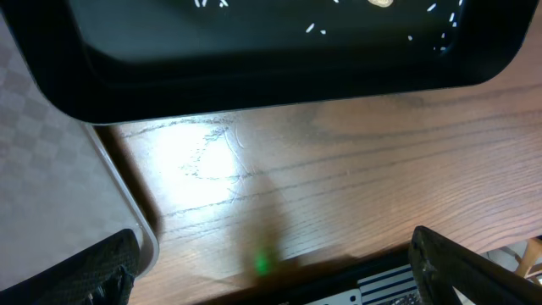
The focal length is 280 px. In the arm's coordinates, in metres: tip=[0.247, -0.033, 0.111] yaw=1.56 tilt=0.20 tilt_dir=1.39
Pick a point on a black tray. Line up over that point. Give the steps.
Black tray: pixel (253, 76)
Where the gripper would land: (236, 123)
Gap right in the picture ≈ 0.013 m
Gap up in the picture ≈ 0.035 m
Picture right, in the arm's axes = (cos(yaw), sin(yaw)) = (cos(1.56), sin(1.56)) = (0.011, 1.000)
Picture up, in the arm's axes = (-sin(yaw), cos(yaw)) = (-1.000, 0.011)
Move = gap right · picture right + gap up · picture up = 0.013 · (0.011, 1.000) + 0.035 · (-1.000, 0.011) = (-0.035, 0.013) m
Target = tip + move = (0.247, -0.033) + (-0.035, 0.013) = (0.212, -0.020) m
Length of the move = √((-0.035)² + 0.013²) = 0.037 m
Already lined up (within 0.02 m)? 0.037 ≥ 0.02, so no
